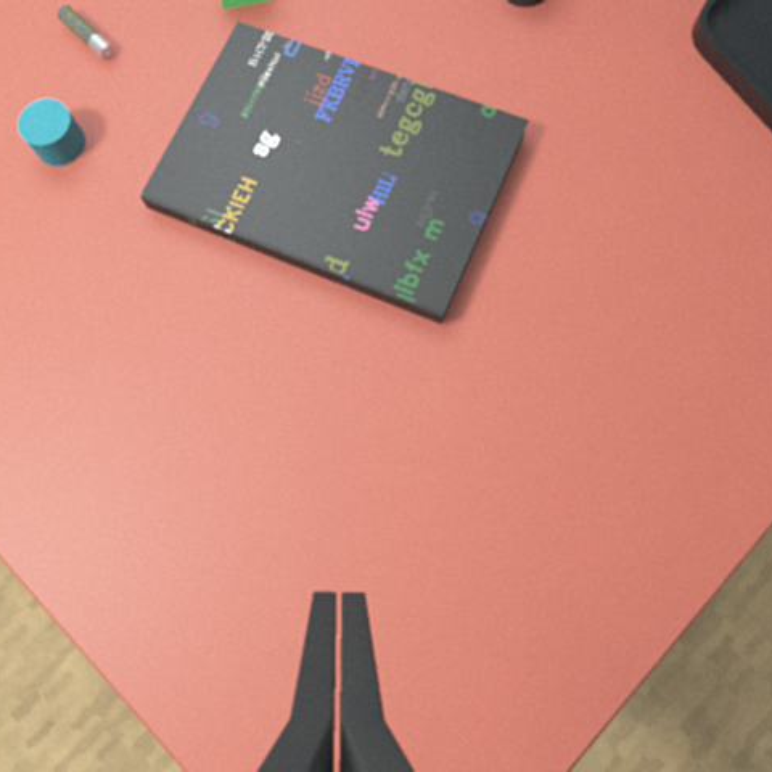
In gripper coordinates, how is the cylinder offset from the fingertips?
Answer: left 16.6 centimetres, up 6.3 centimetres, forward 33.3 centimetres
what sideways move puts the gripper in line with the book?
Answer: left 0.3 centimetres
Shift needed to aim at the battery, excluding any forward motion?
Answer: left 15.8 centimetres, up 11.8 centimetres
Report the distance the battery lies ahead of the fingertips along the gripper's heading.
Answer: 38.8 centimetres
